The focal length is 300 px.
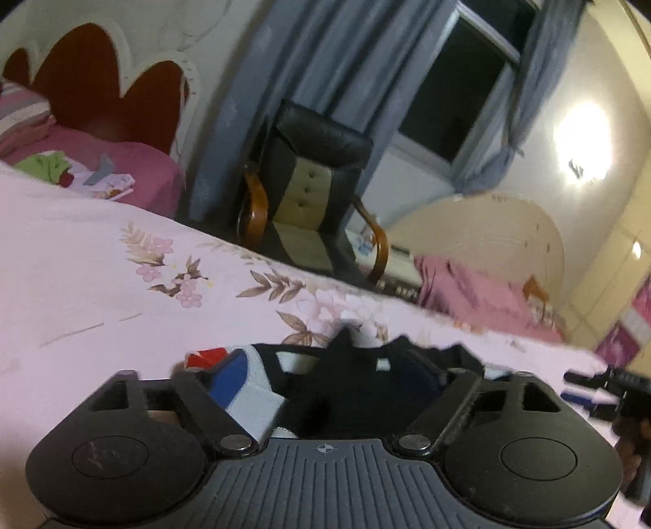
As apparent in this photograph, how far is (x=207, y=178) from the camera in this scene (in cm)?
122.9

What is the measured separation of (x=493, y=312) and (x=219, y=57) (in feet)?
6.369

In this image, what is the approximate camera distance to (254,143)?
1.156 m

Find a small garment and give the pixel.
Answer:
(260, 401)

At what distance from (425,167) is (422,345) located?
148.7cm

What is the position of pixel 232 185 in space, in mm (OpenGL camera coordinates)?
(-425, 437, -1289)

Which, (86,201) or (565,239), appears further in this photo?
(565,239)

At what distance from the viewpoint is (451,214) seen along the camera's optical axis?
5.307ft

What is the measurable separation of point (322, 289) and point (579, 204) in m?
2.557

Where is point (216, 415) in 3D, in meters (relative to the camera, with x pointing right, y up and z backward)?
(-0.029, -0.035, -0.070)

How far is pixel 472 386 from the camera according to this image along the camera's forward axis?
0.083 meters

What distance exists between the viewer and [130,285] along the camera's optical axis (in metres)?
0.194

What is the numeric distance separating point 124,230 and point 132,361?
14.2 centimetres

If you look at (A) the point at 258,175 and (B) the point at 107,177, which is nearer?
(B) the point at 107,177

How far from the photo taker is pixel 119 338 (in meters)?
0.156

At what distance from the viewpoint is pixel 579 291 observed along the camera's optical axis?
2246 mm

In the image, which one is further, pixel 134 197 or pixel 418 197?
pixel 418 197

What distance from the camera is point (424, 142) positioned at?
1.499 meters

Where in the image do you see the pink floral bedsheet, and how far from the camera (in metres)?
(101, 293), 0.174 metres
